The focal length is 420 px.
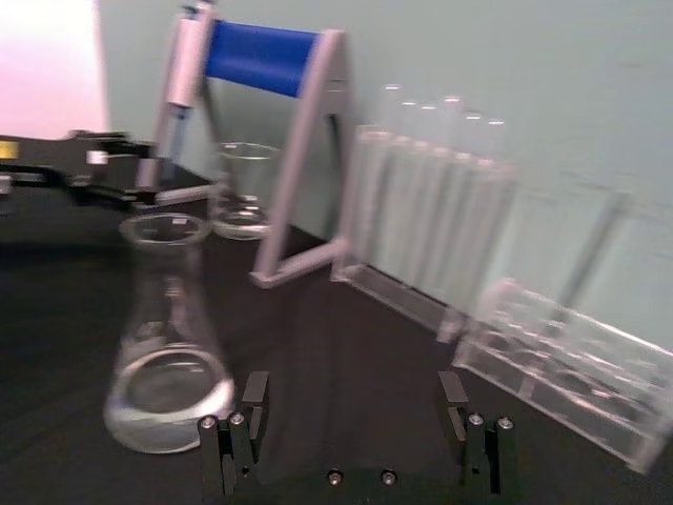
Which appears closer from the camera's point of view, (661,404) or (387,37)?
(661,404)

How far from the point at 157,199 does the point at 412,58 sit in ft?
1.020

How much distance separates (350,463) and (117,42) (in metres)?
0.991

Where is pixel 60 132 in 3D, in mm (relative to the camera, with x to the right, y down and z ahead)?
(-659, -291, 988)

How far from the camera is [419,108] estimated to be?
406 millimetres

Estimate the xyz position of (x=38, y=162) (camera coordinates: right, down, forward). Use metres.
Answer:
(-0.267, -0.082, 0.371)

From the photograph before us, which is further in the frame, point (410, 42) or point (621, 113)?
point (410, 42)

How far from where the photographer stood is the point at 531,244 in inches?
16.44

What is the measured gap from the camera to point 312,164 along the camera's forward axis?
59.9cm

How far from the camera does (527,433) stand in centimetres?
33.1

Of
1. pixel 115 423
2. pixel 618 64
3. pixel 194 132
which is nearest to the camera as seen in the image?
pixel 115 423

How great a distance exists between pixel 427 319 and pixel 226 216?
301 mm

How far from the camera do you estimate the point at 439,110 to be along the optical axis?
0.391 metres

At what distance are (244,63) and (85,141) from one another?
19.9 centimetres

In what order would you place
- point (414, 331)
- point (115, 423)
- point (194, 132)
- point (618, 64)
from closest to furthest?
point (115, 423)
point (618, 64)
point (414, 331)
point (194, 132)

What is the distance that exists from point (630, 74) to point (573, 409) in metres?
0.283

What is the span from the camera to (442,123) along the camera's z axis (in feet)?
1.295

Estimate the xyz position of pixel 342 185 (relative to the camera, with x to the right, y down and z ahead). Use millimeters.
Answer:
(10, -84, 523)

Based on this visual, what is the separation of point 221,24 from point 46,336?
0.408 metres

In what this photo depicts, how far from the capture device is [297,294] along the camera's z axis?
0.473 metres

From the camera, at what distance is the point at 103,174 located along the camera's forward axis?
401 mm

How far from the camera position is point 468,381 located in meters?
0.378

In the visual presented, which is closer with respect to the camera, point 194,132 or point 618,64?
point 618,64
